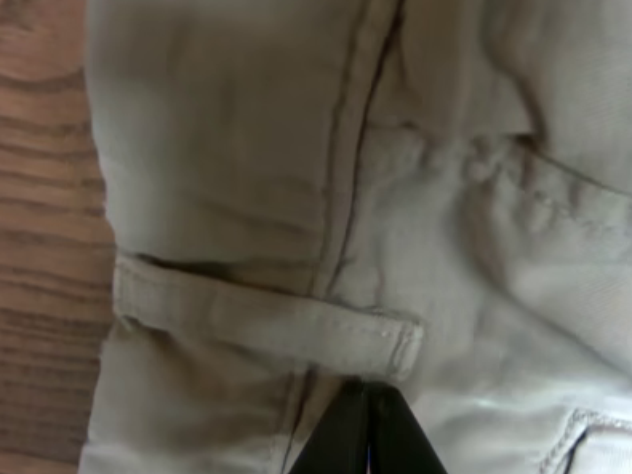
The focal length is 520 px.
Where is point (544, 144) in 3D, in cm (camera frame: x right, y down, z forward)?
(5.1, -2.0, 10.9)

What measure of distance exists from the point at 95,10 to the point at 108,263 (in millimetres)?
60

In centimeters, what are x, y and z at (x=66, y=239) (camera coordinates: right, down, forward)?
(-6.2, 0.0, 13.9)

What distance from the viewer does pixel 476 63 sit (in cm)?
10.9

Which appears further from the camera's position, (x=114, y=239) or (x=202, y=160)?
(x=114, y=239)

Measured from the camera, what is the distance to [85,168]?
0.442 feet

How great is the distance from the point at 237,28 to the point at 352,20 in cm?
2.5

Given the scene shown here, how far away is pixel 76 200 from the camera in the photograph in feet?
0.45

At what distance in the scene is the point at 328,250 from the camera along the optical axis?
4.60 inches

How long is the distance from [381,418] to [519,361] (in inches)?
2.20

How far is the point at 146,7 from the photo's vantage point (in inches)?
4.45

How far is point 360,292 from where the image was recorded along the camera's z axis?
4.66 inches

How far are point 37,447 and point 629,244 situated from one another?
0.16 metres

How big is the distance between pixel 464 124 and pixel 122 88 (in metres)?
0.07

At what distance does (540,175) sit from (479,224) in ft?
0.06

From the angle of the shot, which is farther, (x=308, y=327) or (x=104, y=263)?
(x=104, y=263)

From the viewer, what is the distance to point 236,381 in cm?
12.0

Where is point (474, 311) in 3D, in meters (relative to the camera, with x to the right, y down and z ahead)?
(0.037, 0.017, 0.117)

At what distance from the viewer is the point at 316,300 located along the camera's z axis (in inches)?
4.68

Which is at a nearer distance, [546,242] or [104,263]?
[546,242]

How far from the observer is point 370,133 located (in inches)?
4.41
